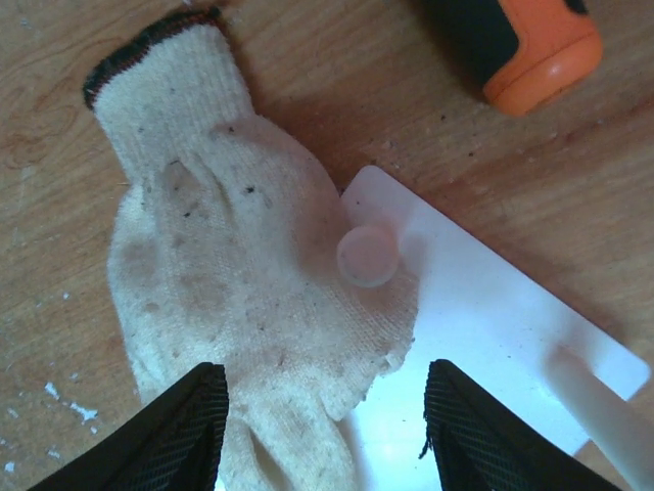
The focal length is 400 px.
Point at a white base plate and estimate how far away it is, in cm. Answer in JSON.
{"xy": [492, 337], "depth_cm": 13.9}
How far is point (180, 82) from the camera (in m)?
0.16
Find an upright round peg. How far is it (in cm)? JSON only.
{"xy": [367, 255], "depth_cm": 12.3}
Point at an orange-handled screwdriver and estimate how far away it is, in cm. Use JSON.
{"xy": [522, 46], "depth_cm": 11.1}
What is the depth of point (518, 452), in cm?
5.5
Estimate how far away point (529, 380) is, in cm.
13.8
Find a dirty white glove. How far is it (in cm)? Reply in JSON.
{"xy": [235, 296], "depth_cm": 14.7}
